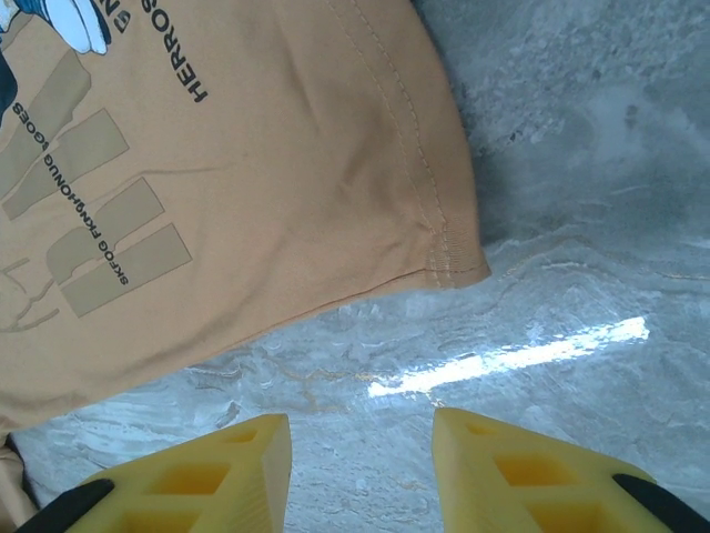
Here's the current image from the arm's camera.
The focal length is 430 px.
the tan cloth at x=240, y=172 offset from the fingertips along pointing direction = 8.3 centimeters.
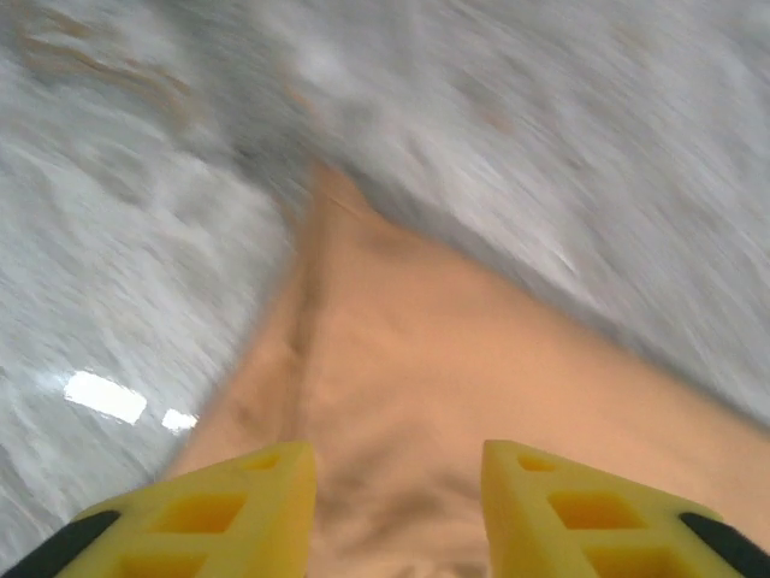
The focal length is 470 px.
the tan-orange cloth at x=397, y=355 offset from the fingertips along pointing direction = 9.2 centimeters.
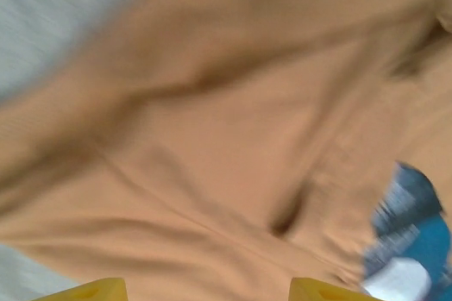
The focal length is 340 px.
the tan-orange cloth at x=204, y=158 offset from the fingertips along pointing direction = 8.3 centimeters.
